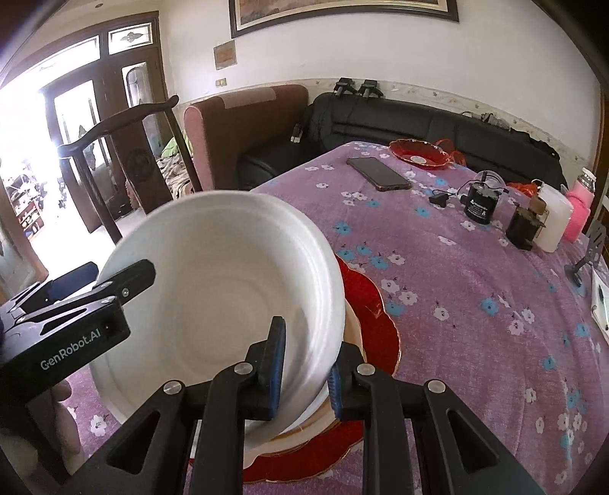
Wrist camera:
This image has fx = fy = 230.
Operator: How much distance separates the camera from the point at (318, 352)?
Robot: Approximately 86 millimeters.
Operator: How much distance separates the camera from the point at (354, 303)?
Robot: Approximately 181 millimeters.
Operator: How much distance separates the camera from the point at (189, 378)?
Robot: Approximately 133 millimeters.
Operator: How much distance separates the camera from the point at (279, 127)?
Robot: Approximately 1395 millimeters.
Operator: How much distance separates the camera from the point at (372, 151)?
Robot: Approximately 541 millimeters.
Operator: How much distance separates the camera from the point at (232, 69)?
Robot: Approximately 1628 millimeters.
